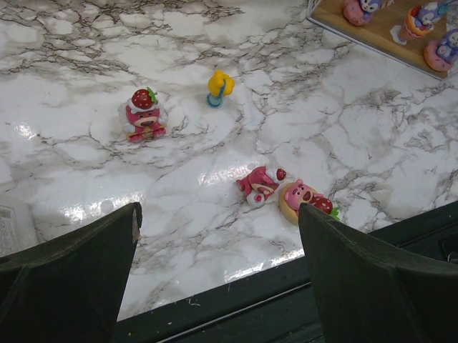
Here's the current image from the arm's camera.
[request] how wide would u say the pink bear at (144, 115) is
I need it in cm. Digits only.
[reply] 4.9
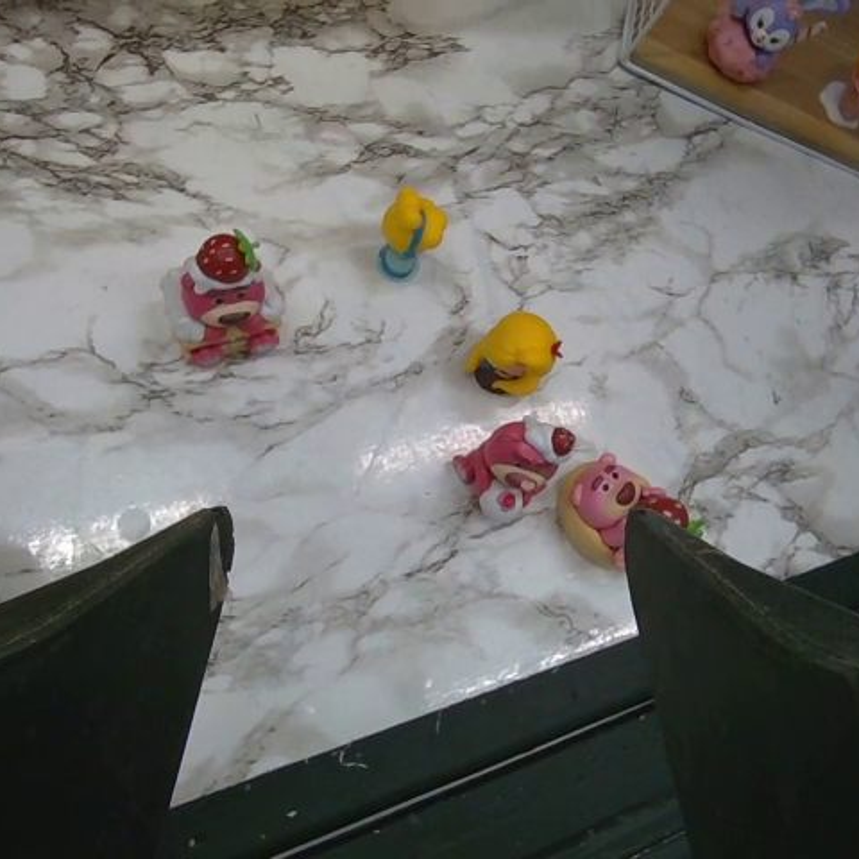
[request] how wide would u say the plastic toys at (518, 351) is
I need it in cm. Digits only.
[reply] 3.6
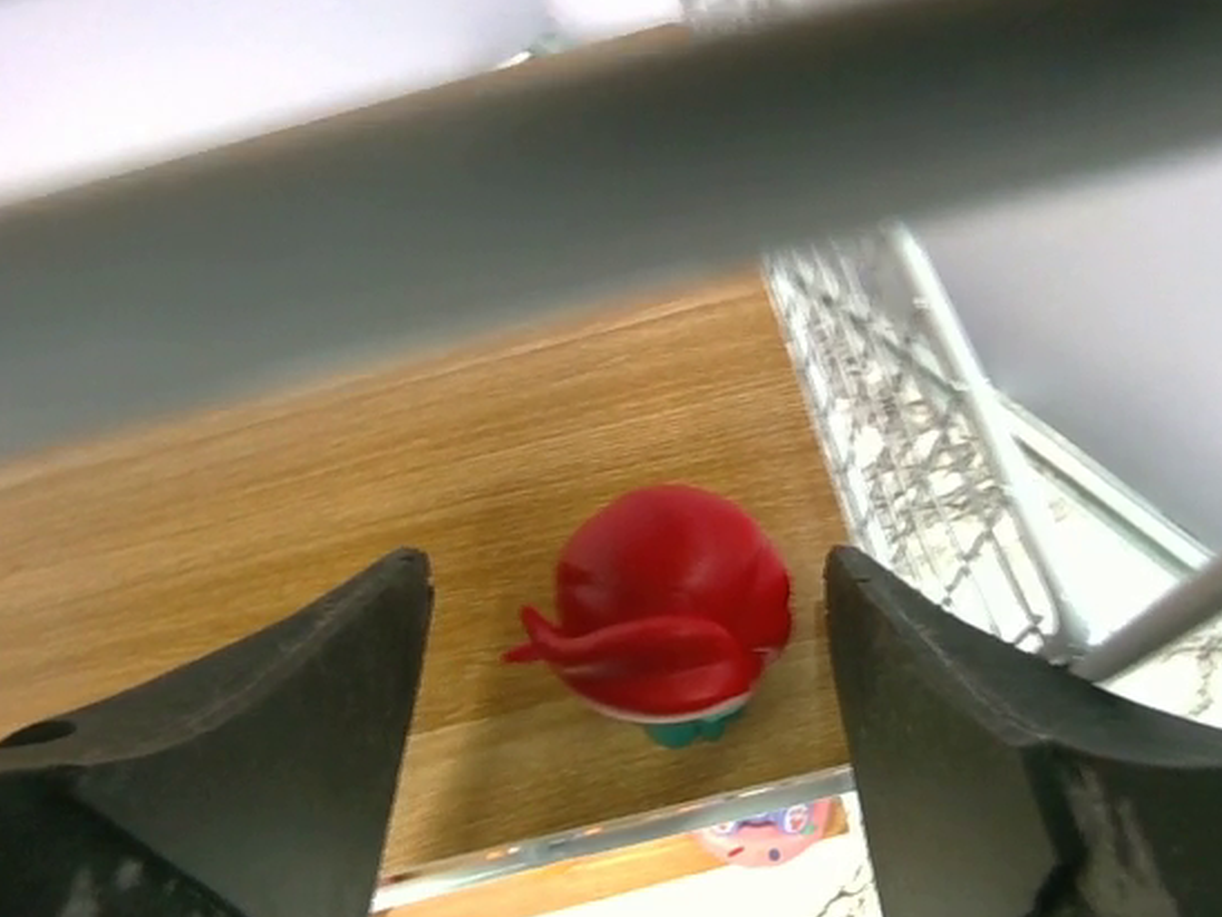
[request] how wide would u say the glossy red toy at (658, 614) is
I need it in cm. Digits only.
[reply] 3.4
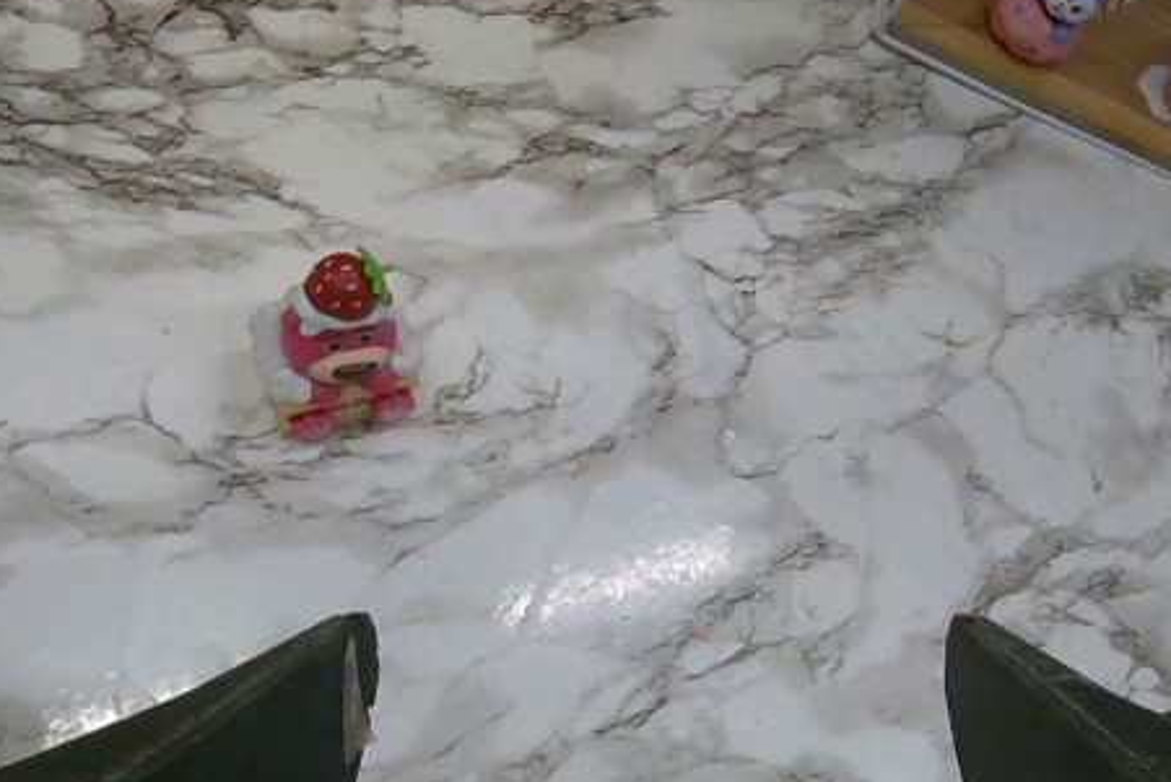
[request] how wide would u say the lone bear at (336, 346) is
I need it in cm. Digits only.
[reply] 4.8
